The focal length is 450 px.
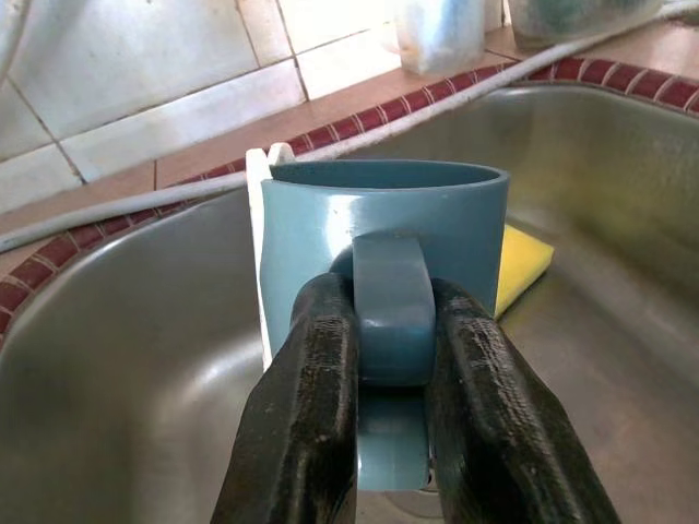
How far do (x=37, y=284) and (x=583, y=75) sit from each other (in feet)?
1.220

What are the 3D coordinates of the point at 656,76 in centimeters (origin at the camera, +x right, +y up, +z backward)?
(18.2, 10.9, -26.2)

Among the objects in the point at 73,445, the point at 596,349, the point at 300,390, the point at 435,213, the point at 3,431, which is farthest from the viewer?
the point at 596,349

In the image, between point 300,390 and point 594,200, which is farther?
point 594,200

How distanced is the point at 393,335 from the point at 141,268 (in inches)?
10.26

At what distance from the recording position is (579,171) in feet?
1.049

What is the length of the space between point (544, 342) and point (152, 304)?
0.280 meters

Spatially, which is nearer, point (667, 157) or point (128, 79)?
point (667, 157)

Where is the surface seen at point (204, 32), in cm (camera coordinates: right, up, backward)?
(-10.6, 16.4, -31.7)

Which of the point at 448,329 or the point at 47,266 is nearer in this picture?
the point at 448,329

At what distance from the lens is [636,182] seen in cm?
28.4

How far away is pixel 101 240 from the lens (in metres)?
0.281

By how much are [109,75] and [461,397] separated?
0.343 m

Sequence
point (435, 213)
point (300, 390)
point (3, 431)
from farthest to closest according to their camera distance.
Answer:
point (3, 431)
point (435, 213)
point (300, 390)

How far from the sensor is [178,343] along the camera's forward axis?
32.3cm

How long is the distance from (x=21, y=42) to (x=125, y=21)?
64 mm

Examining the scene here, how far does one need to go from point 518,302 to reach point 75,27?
370 mm

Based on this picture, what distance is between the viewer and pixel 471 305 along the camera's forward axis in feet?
0.264

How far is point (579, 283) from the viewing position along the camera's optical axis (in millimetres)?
346

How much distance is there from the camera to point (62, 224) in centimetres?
28.1

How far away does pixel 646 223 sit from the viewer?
0.950 feet

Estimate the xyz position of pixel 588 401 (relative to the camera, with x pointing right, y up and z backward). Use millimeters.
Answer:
(153, -92, -283)

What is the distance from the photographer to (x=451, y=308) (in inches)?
3.11
